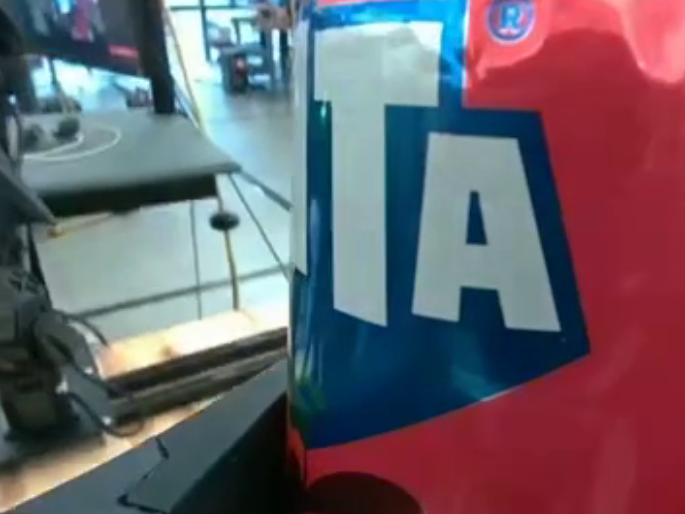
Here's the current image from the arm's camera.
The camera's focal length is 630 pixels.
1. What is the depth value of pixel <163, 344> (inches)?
roughly 33 inches
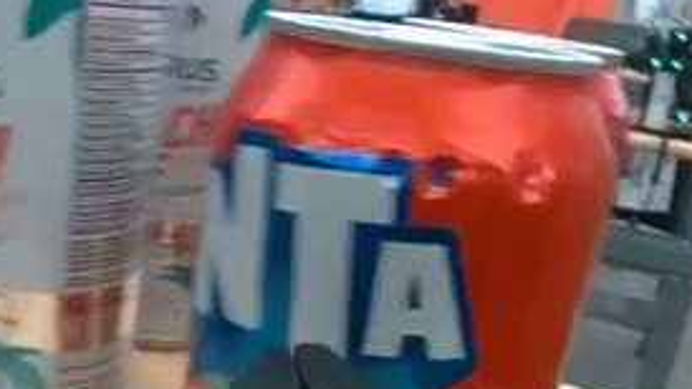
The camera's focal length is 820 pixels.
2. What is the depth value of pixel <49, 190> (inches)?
roughly 7 inches
